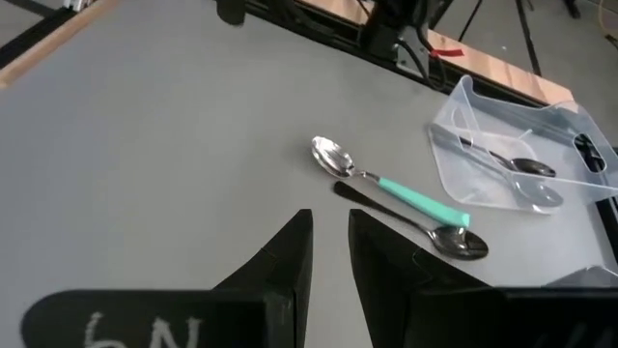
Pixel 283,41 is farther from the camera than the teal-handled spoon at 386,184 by 10.1 cm.
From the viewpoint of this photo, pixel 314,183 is 33.2 cm away.
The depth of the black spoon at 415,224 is 33.5 cm.
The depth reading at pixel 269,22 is 45.8 cm.
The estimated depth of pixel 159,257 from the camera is 25.3 cm.
